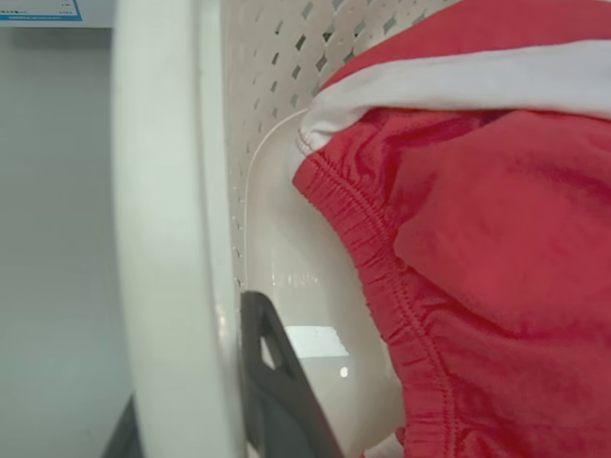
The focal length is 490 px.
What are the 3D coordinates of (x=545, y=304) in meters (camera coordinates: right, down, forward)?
(0.060, 0.020, 0.134)

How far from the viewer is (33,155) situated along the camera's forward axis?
0.852 ft

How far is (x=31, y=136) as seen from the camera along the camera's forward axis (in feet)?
0.860

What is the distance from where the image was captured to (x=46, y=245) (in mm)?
249

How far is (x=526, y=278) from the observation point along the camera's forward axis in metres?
0.136

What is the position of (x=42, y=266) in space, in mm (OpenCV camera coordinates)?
(-141, 19, 245)

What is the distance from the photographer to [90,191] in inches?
10.38

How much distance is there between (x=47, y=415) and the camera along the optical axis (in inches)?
8.63

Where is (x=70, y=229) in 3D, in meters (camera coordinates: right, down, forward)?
(-0.128, -0.001, 0.255)

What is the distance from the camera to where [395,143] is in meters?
0.165

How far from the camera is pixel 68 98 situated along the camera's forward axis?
275mm

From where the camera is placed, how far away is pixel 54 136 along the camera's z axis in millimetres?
266
